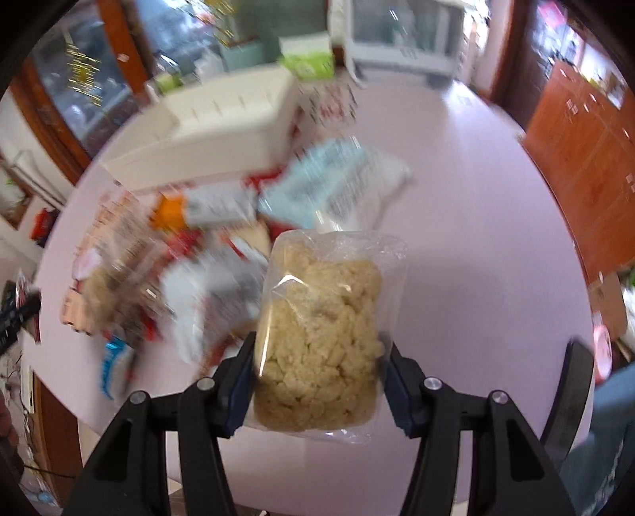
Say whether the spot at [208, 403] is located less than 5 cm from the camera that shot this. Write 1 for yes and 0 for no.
0
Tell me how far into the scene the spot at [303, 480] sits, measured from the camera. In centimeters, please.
16.3
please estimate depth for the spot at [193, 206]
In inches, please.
10.0
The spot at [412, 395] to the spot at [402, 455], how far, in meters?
0.167
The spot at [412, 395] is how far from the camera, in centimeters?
6.9
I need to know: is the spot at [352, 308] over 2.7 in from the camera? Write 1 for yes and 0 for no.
1
